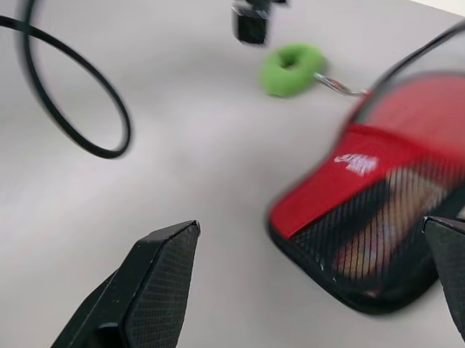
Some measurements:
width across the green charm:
7 cm
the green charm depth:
35 cm
